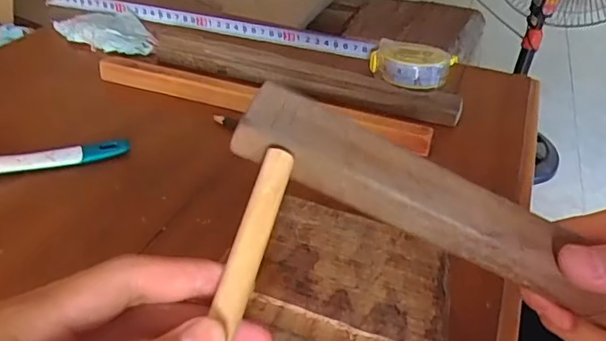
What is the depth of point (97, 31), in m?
0.543
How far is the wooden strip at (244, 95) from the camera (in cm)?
43.6
